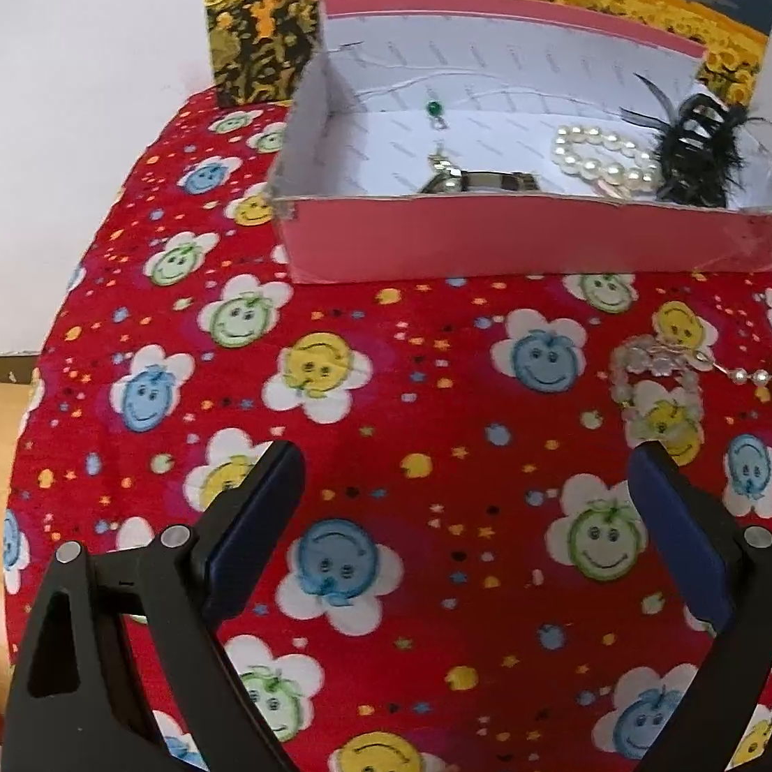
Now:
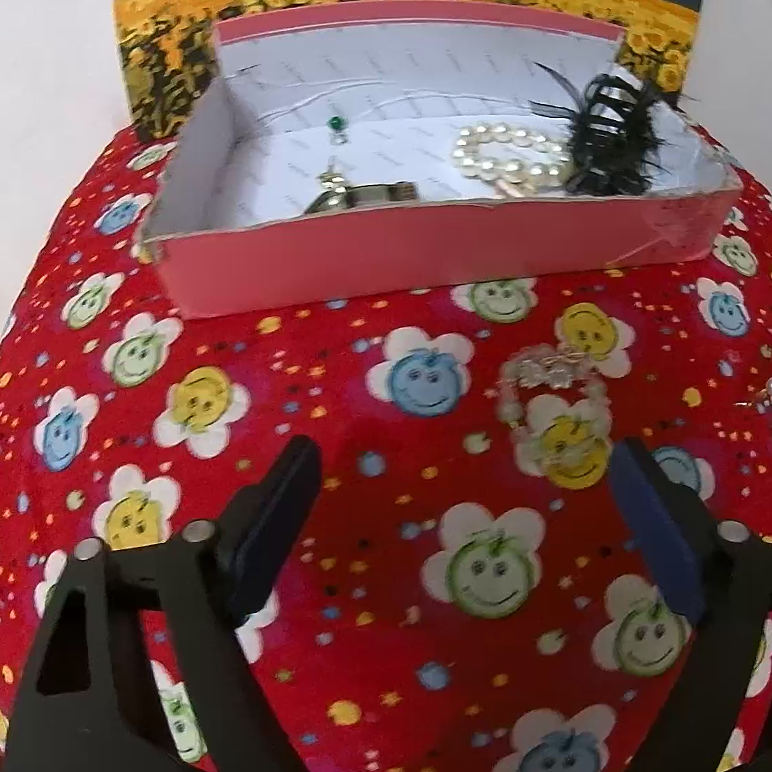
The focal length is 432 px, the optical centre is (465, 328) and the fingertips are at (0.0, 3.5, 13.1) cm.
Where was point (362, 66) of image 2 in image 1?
[464, 56]
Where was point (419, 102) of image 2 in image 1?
[514, 97]
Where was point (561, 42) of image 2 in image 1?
[650, 54]
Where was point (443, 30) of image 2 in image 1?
[546, 31]
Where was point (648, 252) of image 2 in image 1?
[728, 261]
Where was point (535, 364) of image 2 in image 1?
[642, 352]
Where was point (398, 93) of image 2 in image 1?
[496, 86]
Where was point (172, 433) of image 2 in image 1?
[285, 396]
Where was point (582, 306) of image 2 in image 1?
[674, 304]
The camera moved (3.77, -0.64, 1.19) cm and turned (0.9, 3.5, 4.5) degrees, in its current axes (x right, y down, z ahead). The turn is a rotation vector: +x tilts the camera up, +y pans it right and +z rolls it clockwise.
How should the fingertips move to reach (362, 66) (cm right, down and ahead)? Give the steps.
Same point in image 1: (464, 56)
Lens distortion: too large to triangulate
Depth ~ 24.0 cm
Right of the camera ~ -6.7 cm
Down from the camera ~ -17.2 cm
Offset = (right, down, depth) - fingertips = (-6.7, -17.2, 24.0) - (0.0, 3.5, 13.1) = (-6.7, -20.7, 10.9) cm
Between the fingers? no
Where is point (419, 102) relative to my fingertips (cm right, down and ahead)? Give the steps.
Same point in image 1: (514, 97)
Lens distortion: too large to triangulate
Depth ~ 27.4 cm
Right of the camera ~ -3.2 cm
Down from the camera ~ -15.9 cm
Offset = (right, down, depth) - fingertips = (-3.2, -15.9, 27.4) - (0.0, 3.5, 13.1) = (-3.2, -19.4, 14.3) cm
Between the fingers? no
